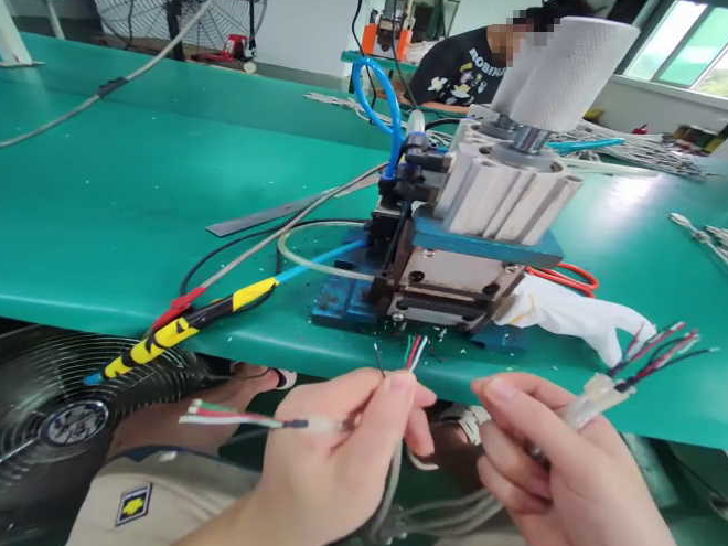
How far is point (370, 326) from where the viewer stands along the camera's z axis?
30.1cm

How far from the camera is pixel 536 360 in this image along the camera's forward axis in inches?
11.79

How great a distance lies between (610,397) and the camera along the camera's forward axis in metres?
0.193

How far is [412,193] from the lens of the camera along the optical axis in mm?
184

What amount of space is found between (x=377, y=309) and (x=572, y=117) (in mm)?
206

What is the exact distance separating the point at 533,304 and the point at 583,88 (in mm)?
179

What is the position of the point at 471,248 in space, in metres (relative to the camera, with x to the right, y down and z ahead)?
(0.057, -0.018, 0.181)

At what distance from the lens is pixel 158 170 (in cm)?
46.5

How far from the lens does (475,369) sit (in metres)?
0.295

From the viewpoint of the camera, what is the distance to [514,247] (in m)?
0.177

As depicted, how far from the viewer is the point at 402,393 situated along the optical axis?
0.202m

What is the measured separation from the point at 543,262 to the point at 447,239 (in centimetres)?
5.4

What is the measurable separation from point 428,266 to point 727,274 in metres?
0.522

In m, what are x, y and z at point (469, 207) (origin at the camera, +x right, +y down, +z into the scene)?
(0.053, -0.044, 0.165)

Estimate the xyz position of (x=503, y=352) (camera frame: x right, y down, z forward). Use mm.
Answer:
(117, 85, 302)

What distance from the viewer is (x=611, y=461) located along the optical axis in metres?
0.181
